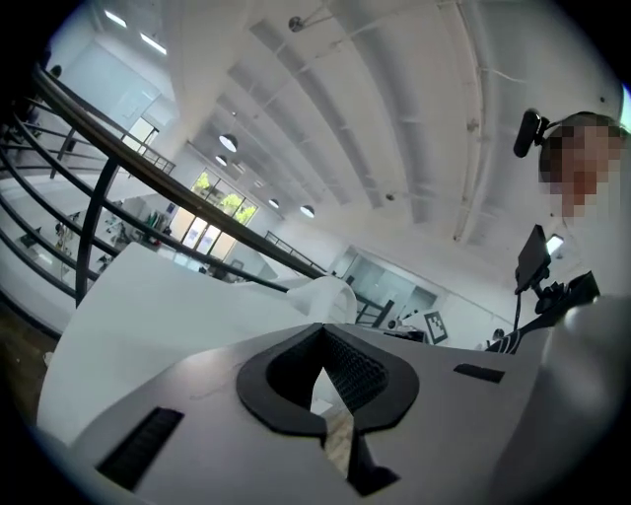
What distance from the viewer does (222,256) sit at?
643.2 cm

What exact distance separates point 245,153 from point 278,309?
6.978m

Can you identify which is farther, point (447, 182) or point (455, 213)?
point (455, 213)

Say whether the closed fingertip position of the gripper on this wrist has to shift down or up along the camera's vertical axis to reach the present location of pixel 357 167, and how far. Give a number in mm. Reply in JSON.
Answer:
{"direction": "up", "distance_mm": 2442}

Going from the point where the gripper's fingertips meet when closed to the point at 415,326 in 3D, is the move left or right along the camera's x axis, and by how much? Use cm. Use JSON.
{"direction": "right", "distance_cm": 15.5}

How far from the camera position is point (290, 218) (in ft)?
25.554

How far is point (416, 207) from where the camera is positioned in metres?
3.571

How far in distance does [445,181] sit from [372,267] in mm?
4365

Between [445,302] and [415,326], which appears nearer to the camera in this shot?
[415,326]

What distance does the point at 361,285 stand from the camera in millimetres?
6140

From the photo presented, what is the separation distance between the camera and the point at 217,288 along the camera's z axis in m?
0.551

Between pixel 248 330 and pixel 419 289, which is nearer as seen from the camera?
pixel 248 330

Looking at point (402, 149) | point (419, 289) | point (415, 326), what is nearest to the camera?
point (415, 326)

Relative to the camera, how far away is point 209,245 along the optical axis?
615.4 centimetres

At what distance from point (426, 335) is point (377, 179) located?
4583 millimetres

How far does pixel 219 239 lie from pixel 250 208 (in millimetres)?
2178

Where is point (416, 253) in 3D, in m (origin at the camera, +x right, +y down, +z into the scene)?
(2.744, 0.059, 3.755)

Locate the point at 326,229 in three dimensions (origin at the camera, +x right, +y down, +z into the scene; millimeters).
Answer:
(329, -934, 6092)

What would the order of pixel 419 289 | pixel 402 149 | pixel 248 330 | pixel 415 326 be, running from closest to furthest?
1. pixel 415 326
2. pixel 248 330
3. pixel 402 149
4. pixel 419 289

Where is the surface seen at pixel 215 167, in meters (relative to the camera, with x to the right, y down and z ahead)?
(-4.758, -3.905, 5.499)

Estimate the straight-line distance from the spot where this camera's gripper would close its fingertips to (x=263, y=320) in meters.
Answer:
0.592

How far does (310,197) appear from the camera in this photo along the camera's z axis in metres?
6.905

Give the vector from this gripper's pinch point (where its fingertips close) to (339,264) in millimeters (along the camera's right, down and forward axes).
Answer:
(849, 483, 5975)

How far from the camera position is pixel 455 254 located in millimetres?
3082

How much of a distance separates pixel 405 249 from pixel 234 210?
7496 mm

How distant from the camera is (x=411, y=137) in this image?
2.133 metres

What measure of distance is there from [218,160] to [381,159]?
19.763 feet
